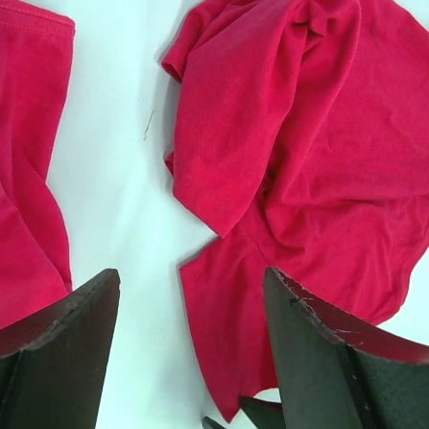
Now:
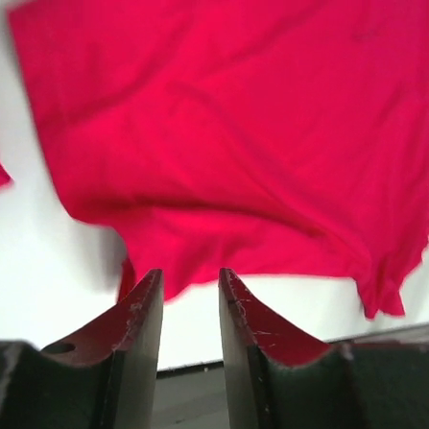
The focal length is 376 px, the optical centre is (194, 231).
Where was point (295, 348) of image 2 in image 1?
on the gripper
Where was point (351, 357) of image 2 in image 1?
on the gripper
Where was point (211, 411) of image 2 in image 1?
out of view
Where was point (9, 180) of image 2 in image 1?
hidden
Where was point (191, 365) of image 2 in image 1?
out of view
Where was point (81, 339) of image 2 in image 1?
on the gripper
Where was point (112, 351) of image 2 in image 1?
on the gripper
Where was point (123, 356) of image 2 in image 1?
on the gripper
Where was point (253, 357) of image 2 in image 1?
on the gripper
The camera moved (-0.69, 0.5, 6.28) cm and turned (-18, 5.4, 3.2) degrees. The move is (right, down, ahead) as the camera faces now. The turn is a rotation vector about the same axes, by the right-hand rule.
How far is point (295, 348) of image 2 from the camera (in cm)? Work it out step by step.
In image 1: it moves with the camera, so can't triangulate
Estimated depth ≈ 7.2 cm
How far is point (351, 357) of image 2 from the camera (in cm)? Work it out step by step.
In image 1: it moves with the camera, so can't triangulate
Estimated depth ≈ 3.4 cm
